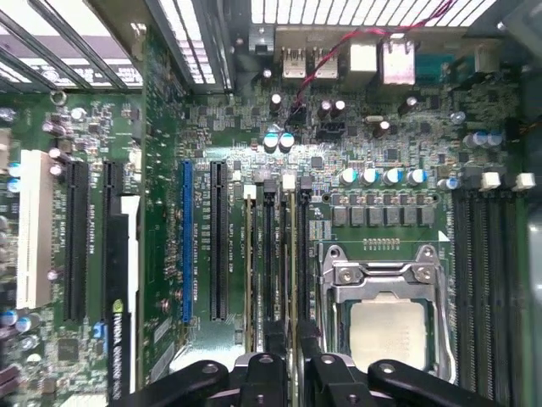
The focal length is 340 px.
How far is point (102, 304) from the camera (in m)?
0.190
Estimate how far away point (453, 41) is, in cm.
17.9
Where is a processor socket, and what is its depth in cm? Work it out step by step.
Pixel: (389, 326)
Endpoints: (319, 313), (445, 313)
Span in pixels = 445 - 319 = 126 px
Real span ~ 7.4 cm
Distance from the camera = focal length * real span / span in pixels = 340 * 7.4 / 126 = 20.0 cm
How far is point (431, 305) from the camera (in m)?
0.194
